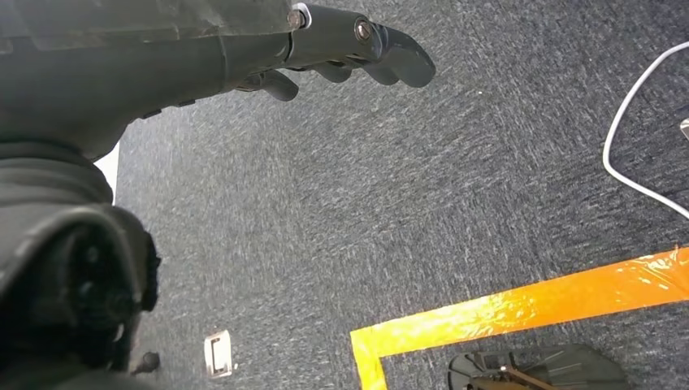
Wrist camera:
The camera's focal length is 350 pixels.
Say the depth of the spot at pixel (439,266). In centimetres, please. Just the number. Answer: 59.3
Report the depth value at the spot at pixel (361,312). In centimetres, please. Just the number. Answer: 68.7
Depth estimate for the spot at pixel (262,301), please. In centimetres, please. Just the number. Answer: 89.8
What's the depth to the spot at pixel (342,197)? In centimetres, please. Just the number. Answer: 77.0
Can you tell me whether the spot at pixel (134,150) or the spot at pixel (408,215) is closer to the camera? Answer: spot at pixel (408,215)
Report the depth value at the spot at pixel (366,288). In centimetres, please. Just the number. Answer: 68.8
